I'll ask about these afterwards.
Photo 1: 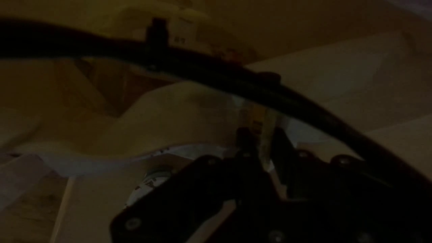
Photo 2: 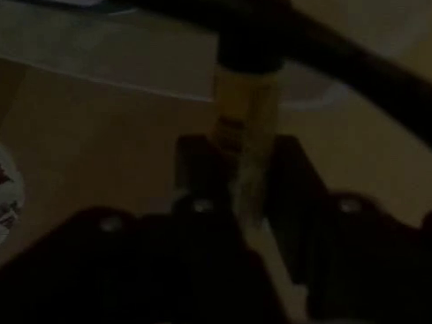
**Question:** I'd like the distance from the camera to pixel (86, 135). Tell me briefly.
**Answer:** Around 495 mm.

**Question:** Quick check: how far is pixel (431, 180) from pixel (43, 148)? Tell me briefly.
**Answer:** Roughly 399 mm.

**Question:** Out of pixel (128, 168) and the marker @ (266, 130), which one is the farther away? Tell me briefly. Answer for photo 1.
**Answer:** Pixel (128, 168) is further.

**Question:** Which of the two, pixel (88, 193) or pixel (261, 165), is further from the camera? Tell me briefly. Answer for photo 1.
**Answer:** It would be pixel (88, 193).

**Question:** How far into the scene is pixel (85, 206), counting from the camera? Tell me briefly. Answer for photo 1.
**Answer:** 427 mm or so.

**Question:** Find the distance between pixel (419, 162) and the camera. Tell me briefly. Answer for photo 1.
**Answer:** It's about 483 mm away.

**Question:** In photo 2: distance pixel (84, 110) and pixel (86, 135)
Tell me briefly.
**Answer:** Looks like 20 mm.

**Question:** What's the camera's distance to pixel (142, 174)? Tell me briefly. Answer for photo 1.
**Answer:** Roughly 431 mm.

